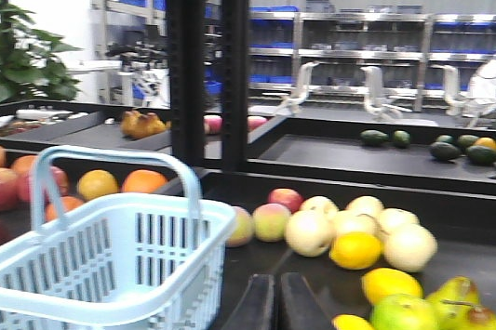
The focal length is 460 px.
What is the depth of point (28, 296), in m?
0.385
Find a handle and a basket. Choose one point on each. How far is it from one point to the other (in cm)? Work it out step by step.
Handle: pixel (139, 157), depth ~ 47.6 cm
Basket: pixel (105, 294), depth ~ 64.2 cm
Gap across the image ~ 20.0 cm
Depth gap = 64.2 - 47.6 = 16.6 cm
Distance = sqrt(gap across the image**2 + depth gap**2) = sqrt(20.0**2 + 16.6**2) = 26.0 cm
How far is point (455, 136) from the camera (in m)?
1.701
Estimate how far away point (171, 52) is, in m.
1.064
